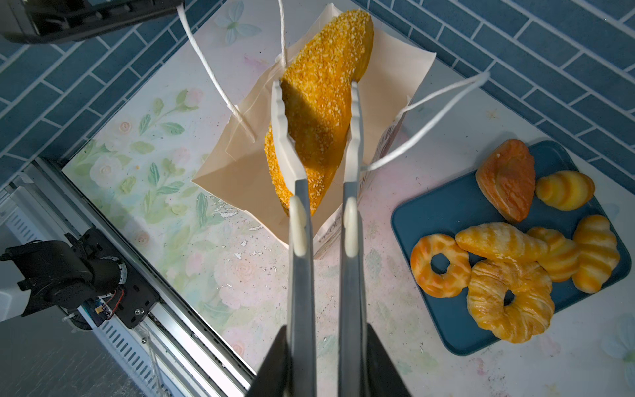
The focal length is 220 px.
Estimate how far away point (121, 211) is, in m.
0.46
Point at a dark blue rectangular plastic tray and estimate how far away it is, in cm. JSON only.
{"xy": [455, 207], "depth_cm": 44.3}
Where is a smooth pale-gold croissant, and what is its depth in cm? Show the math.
Position in the image: (494, 240)
Edge pixels: (499, 259), (505, 223)
Apparent size = √((505 − 499)² + (259 − 223)²) = 36 px
True size ≈ 5.8 cm
Distance from the camera = focal length × true size / apparent size = 220 × 5.8 / 36 = 35.4 cm
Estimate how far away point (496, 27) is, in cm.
41.1
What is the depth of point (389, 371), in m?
0.07
